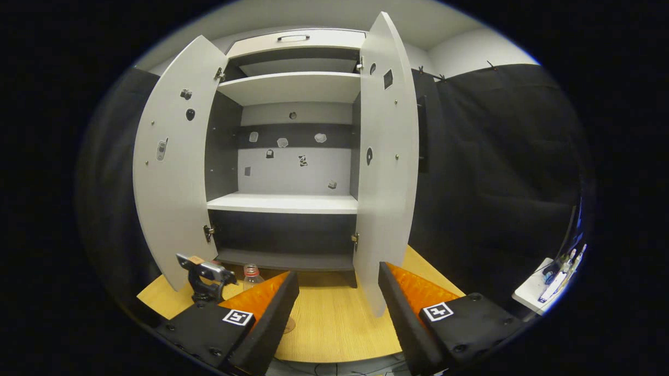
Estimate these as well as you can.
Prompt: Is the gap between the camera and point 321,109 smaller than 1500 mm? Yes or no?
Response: Yes.

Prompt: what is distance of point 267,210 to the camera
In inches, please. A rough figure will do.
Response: Approx. 18 in.

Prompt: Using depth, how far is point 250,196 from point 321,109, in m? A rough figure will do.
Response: Approx. 0.51 m.

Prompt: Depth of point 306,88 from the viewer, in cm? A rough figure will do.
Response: Approx. 52 cm.

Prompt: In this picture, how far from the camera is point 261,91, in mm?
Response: Approx. 507 mm.

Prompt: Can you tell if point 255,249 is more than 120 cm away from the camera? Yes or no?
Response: No.

